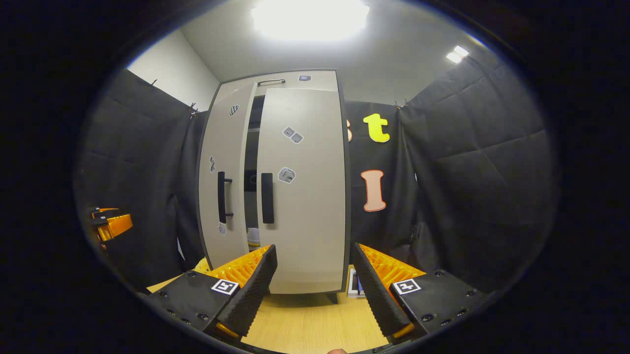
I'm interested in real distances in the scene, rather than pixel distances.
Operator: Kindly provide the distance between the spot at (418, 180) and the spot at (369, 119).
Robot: I get 68.4 centimeters.
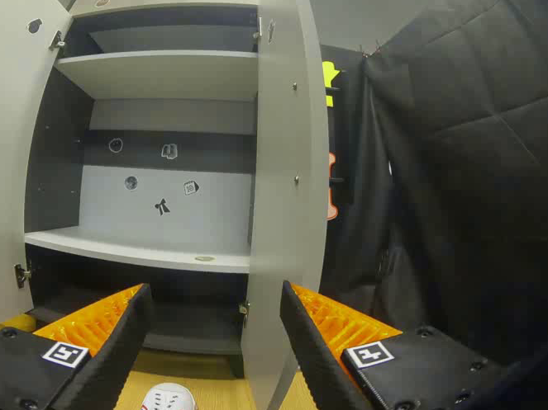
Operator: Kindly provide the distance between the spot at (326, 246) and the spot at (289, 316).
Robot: I get 103.6 centimeters.
